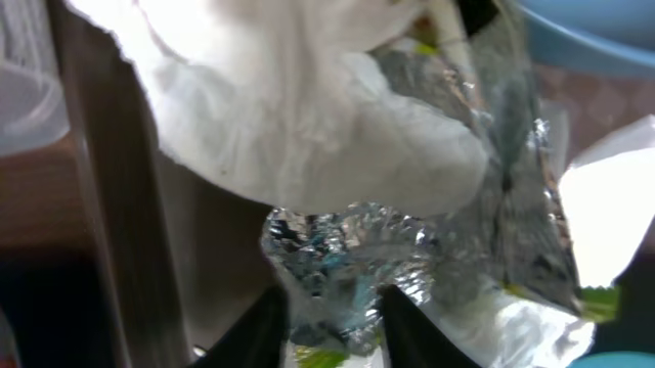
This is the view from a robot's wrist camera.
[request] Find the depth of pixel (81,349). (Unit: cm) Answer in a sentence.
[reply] The distance from the camera to pixel (81,349) is 10.9 centimetres.
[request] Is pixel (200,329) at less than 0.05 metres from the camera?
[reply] Nope
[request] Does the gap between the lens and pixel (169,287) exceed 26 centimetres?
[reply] Nope
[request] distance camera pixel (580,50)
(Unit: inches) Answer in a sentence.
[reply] Relative to the camera, pixel (580,50) sits at a depth of 2.9 inches.
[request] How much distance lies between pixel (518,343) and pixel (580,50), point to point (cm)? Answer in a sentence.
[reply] Taking depth into account, pixel (518,343) and pixel (580,50) are 6.7 centimetres apart.
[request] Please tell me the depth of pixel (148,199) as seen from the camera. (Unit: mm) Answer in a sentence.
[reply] Seen from the camera, pixel (148,199) lies at a depth of 110 millimetres.
